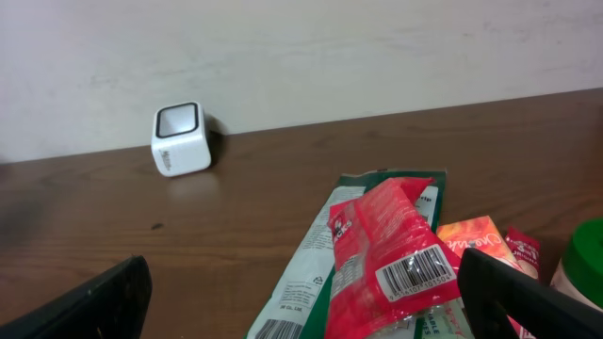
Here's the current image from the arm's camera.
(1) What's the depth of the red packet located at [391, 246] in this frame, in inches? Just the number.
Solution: 8
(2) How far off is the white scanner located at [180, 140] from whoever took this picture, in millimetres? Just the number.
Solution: 485
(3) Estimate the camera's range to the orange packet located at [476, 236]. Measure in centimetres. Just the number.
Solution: 26
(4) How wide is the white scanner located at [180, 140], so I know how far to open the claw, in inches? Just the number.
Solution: 4
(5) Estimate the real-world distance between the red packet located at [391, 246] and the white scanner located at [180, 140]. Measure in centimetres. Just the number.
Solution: 39
